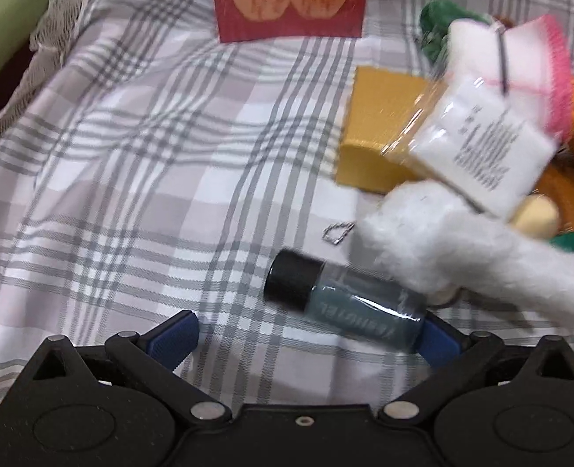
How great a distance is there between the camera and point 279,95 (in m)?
0.232

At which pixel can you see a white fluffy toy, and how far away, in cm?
(479, 254), 10.2 cm

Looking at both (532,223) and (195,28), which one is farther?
(195,28)

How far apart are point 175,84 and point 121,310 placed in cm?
17.6

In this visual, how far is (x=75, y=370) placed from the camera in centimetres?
6.8

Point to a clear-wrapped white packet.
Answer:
(479, 144)

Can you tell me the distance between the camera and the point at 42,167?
202mm

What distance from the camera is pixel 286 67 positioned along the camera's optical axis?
25.1cm

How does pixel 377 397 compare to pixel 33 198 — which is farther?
pixel 33 198

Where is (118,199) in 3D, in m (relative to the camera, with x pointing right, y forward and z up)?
(-0.104, 0.183, 0.021)

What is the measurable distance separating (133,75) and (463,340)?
0.313 m

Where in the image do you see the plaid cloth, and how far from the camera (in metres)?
(127, 170), 0.190 metres

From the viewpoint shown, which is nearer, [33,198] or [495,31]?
[495,31]

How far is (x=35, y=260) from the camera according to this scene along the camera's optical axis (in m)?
0.156

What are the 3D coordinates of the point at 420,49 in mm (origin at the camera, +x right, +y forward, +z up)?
(128, 265, 180)

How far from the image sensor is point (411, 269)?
12.8 cm

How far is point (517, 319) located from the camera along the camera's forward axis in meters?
0.136

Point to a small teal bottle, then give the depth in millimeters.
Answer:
(347, 303), 130 millimeters

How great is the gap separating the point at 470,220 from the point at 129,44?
1.049ft

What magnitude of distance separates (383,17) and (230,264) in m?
0.313

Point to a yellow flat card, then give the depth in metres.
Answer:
(378, 126), 0.164 metres

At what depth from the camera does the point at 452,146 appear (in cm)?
12.7
